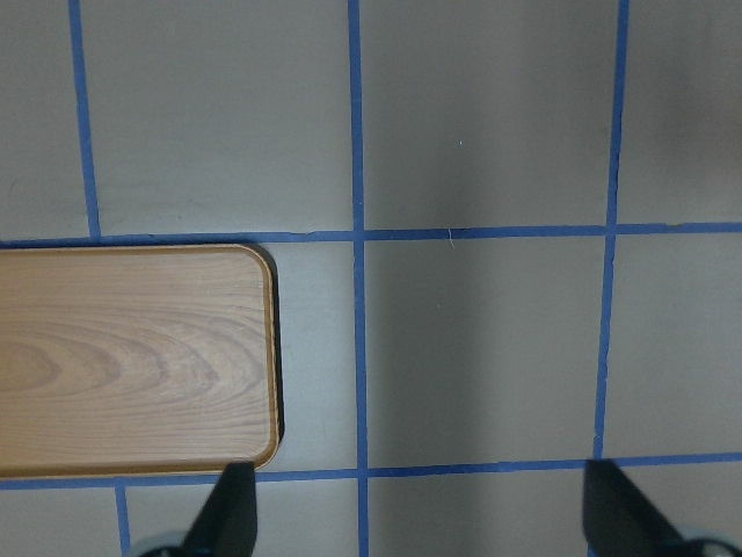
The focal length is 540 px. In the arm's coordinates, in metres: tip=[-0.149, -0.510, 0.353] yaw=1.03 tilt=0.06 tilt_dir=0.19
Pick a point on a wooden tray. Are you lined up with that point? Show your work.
Wooden tray: pixel (137, 351)
Going straight down, the gripper lands at: (372, 285)
Offset right in the image ≈ -0.227 m
Offset up in the image ≈ -0.059 m
Image right, in the arm's axes = (cos(yaw), sin(yaw)) = (cos(1.03), sin(1.03)) = (0.515, 0.857)
Image up, in the arm's axes = (-sin(yaw), cos(yaw)) = (-0.857, 0.515)
Move = offset right · image right + offset up · image up = -0.227 · (0.515, 0.857) + (-0.059) · (-0.857, 0.515) = (-0.066, -0.225) m
Target = tip + move = (-0.149, -0.510) + (-0.066, -0.225) = (-0.215, -0.735) m
Length of the move = √((-0.066)² + (-0.225)²) = 0.234 m
Lined up (within 0.02 m)? 0.234 ≥ 0.02, so no
